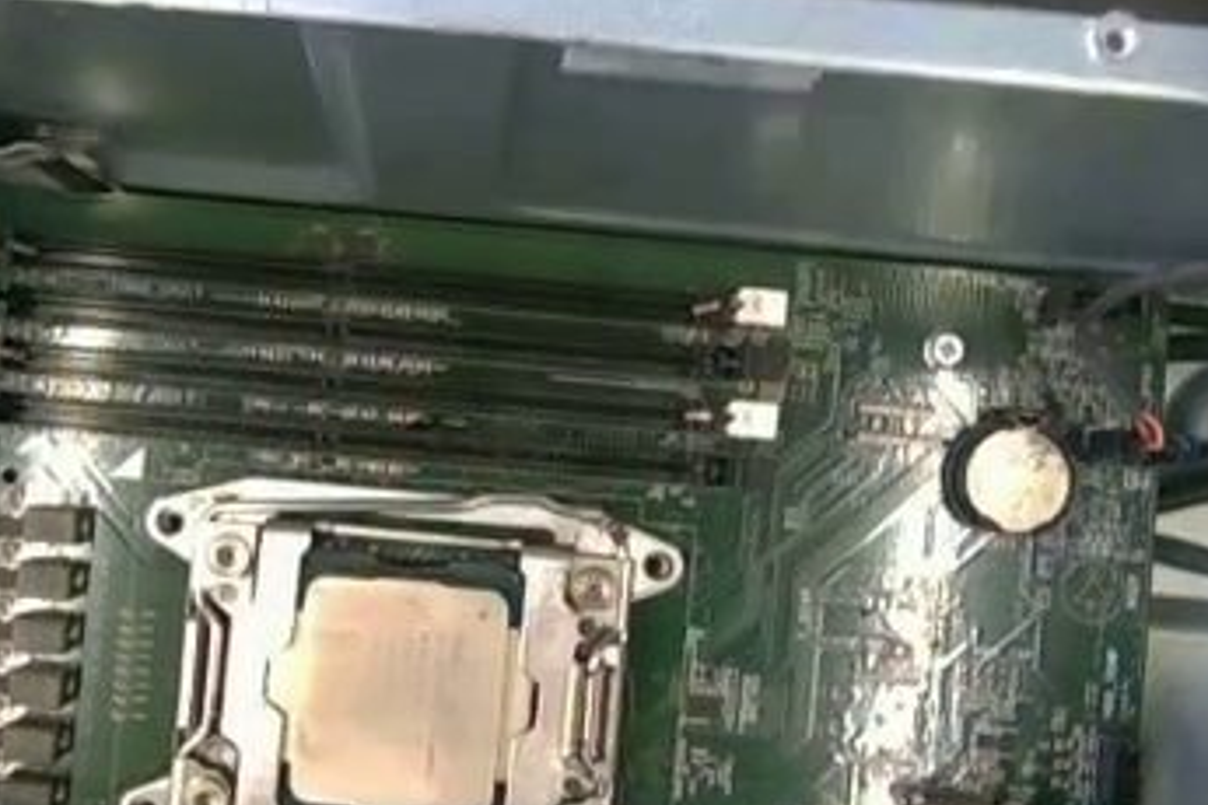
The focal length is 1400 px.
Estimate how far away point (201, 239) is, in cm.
27.0
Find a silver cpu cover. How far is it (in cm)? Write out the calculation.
Position in the image: (400, 687)
Opposite edges: (184, 671), (616, 707)
Size in pixels = √((616 − 184)² + (707 − 671)²) = 433 px
Actual size ≈ 8.2 cm
Distance from the camera = focal length × actual size / size in pixels = 1400 × 8.2 / 433 = 26.5 cm
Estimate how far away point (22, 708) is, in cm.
26.6
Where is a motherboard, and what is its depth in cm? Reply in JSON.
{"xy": [141, 575], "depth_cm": 26.7}
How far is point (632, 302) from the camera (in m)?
0.27
